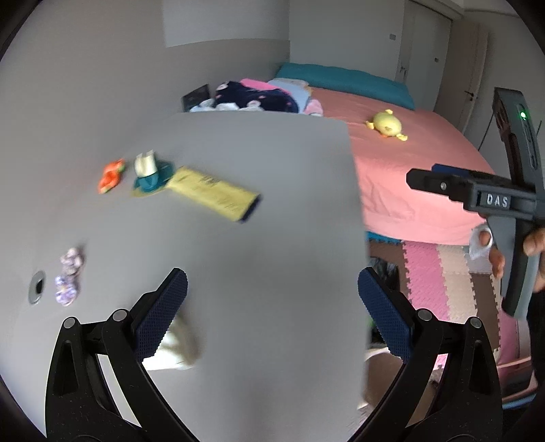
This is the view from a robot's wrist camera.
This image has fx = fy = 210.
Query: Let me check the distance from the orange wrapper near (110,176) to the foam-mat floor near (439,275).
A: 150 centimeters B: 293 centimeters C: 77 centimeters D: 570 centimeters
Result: A
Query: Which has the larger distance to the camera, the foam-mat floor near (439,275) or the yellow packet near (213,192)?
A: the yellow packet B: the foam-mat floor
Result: B
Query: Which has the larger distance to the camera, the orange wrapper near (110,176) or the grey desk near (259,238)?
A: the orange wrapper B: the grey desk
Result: A
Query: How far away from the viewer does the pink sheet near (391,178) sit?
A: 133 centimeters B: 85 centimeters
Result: B
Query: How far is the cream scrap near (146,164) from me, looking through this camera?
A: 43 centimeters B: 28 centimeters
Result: B
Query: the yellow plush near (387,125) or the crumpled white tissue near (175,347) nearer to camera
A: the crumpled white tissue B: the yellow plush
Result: A
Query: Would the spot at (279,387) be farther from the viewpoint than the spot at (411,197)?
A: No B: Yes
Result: A
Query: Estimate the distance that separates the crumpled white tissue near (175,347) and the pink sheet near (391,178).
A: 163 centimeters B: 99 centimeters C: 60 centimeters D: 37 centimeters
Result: B
